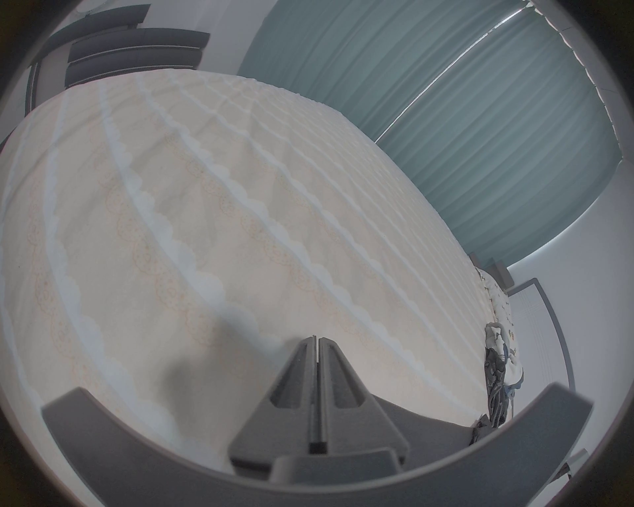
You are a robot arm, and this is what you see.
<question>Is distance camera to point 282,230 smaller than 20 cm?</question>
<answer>Yep.</answer>
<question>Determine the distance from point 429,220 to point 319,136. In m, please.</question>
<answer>Approx. 0.553 m.</answer>
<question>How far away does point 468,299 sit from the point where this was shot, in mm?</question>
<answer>Approx. 466 mm.</answer>
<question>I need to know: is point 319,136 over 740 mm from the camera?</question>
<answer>Nope.</answer>
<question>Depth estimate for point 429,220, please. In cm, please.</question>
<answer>Approx. 62.8 cm.</answer>
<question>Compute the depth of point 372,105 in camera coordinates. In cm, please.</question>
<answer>Approx. 104.0 cm.</answer>
